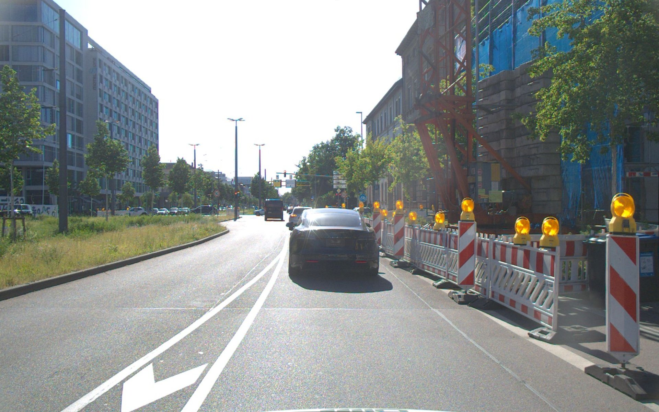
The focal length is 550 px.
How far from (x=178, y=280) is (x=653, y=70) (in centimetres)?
1008

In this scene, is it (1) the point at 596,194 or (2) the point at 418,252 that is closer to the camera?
(2) the point at 418,252

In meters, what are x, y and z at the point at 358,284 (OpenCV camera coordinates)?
(0.46, 1.53, 10.84)

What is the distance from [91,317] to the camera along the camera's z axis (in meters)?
7.46

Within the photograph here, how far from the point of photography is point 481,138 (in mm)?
17303

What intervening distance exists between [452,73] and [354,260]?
7.38 m

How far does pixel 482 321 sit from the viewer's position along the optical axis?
7.58 metres

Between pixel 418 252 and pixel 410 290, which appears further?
pixel 418 252

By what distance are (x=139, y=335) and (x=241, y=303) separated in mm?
2341

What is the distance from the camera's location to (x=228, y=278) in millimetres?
11416

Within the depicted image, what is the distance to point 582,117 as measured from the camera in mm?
11407

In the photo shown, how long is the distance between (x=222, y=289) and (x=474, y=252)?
4.48 m

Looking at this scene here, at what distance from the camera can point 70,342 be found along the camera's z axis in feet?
19.7

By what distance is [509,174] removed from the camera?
16.2m

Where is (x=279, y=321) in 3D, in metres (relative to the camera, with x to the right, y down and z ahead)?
(-0.74, 1.50, 7.35)

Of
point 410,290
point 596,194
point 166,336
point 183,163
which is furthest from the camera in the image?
point 183,163

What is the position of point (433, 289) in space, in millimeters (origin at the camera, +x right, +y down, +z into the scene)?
(1847, 1542, 10354)

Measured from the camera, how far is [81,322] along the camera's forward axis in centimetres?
721

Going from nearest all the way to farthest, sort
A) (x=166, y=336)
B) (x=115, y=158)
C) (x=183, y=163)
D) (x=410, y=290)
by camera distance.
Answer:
(x=166, y=336)
(x=410, y=290)
(x=115, y=158)
(x=183, y=163)

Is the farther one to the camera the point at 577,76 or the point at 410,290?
the point at 577,76

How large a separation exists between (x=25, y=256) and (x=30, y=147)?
31.8 feet

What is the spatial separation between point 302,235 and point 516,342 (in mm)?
5688

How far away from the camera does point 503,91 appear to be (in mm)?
16365
